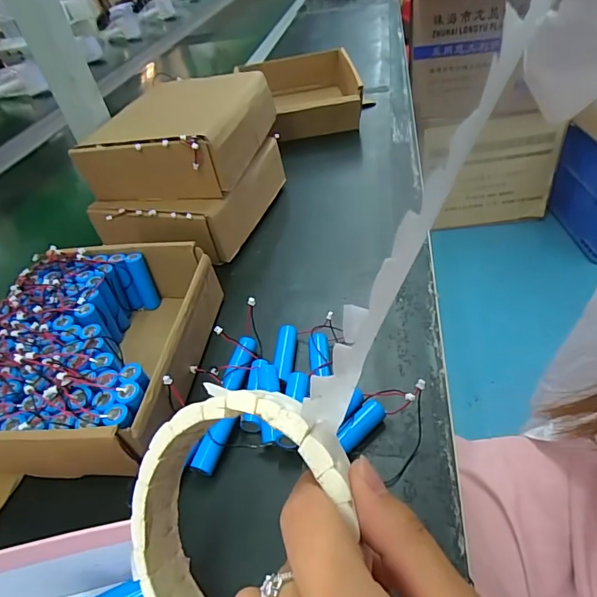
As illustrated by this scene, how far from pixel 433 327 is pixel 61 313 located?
0.867ft

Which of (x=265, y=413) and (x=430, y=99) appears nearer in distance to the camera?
(x=265, y=413)

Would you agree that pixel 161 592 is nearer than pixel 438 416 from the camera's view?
Yes

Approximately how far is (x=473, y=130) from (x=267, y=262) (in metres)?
1.34

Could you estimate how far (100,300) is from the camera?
321mm

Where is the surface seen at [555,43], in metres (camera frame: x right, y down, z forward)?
(0.163, -0.162, 0.279)

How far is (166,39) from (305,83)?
1.19 metres

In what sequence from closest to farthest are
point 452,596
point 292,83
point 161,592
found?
point 452,596 → point 161,592 → point 292,83

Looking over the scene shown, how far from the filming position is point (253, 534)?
23.0cm

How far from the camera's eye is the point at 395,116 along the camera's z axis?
0.64m

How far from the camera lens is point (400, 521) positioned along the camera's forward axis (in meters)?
0.13

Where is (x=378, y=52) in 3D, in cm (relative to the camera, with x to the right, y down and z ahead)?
(17.0, -52.0, 92.5)

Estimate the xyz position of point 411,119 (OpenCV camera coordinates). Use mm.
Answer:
(157, -248, 608)

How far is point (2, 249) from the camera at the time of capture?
1411 mm

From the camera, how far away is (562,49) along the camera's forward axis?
28.1 cm

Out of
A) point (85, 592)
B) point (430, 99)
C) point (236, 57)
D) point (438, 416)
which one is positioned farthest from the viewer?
point (236, 57)

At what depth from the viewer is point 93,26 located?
165.8cm

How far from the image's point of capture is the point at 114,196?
1.342ft

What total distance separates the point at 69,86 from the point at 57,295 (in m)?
0.22

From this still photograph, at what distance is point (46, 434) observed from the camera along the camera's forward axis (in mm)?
230

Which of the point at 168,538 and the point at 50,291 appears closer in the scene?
the point at 168,538

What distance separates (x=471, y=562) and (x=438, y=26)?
54.29 inches

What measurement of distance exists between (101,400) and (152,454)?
0.10 metres
